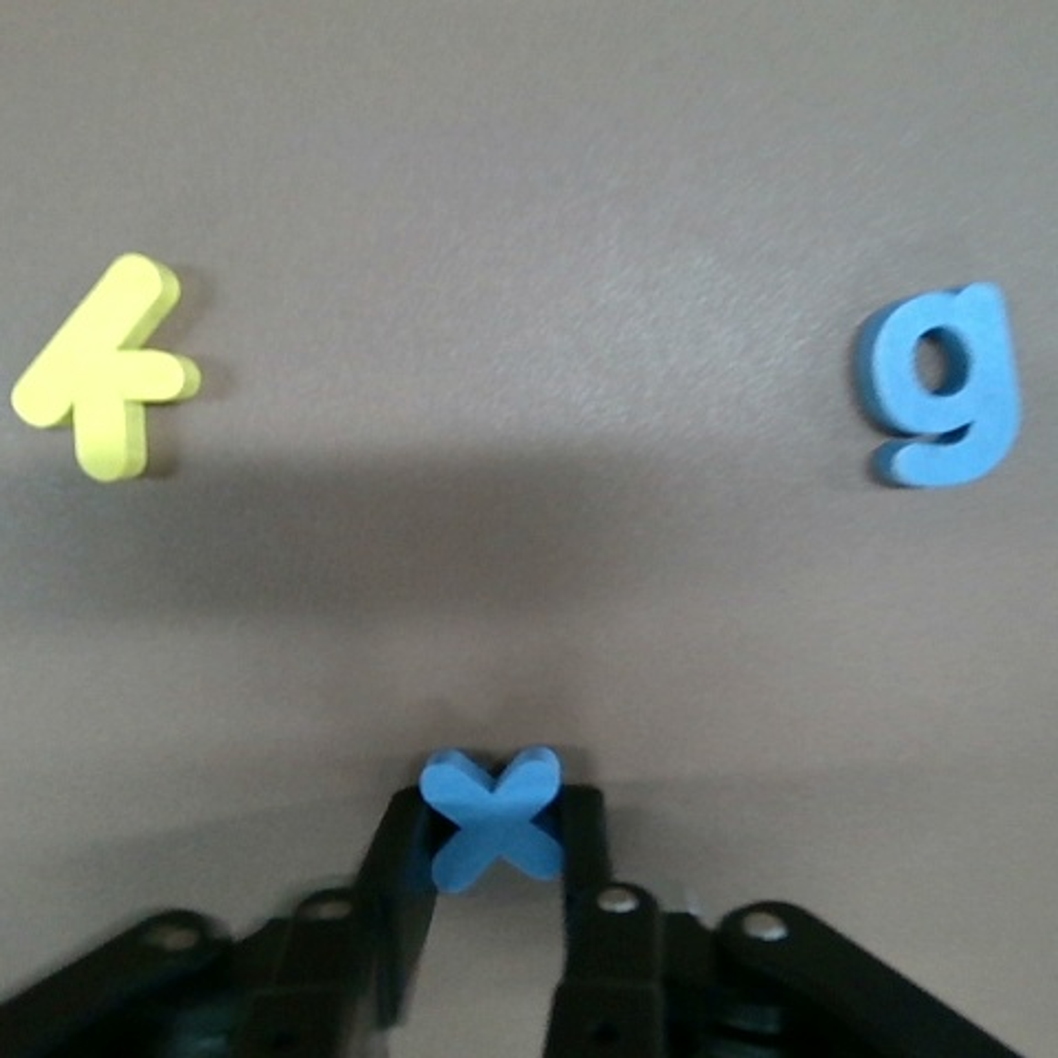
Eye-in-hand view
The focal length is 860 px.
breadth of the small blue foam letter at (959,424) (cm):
2.5
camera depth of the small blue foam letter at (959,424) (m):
0.143
